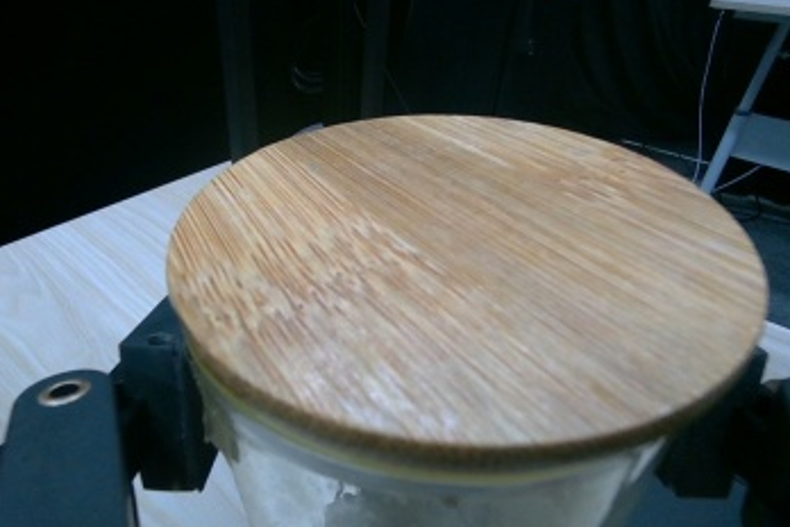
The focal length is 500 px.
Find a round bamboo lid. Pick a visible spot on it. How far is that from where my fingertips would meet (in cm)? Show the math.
Where the fingertips would meet: at (410, 282), depth ≈ 11.2 cm
Round bamboo lid: at (466, 294), depth ≈ 6.9 cm
Ahead = object depth − fingertip depth = 6.9 − 11.2 = -4.3 cm
Right of the fingertips ≈ 0.4 cm
Down from the fingertips ≈ -0.1 cm
Total distance = √(ahead² + right² + down²) = √((-4.3)² + 0.4² + (-0.1)²) = 4.3 cm
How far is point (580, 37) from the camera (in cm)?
193.2
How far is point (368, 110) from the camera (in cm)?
30.0
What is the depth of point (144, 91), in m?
1.118
